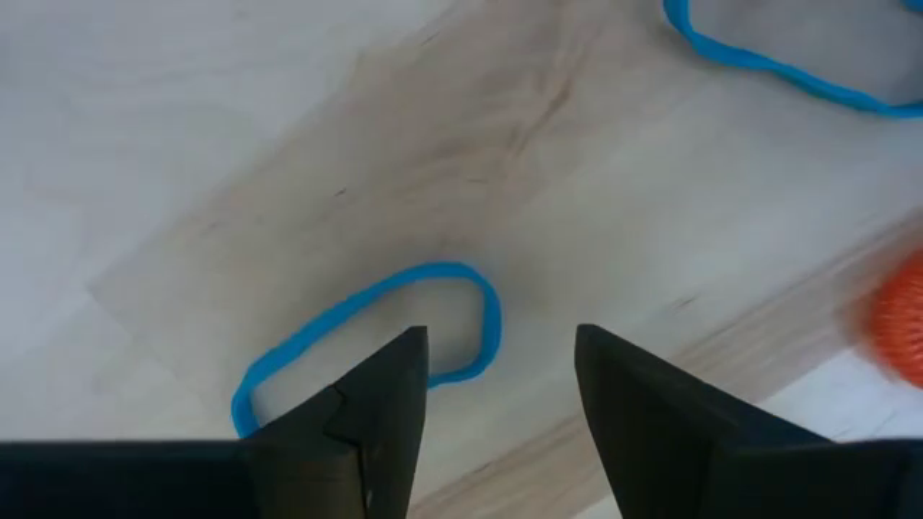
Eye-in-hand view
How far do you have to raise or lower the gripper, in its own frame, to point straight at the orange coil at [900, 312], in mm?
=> It's 1 mm up.
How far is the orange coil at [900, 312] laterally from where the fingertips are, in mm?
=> Just about 106 mm right.
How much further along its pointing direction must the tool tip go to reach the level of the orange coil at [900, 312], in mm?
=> That'd be 16 mm.
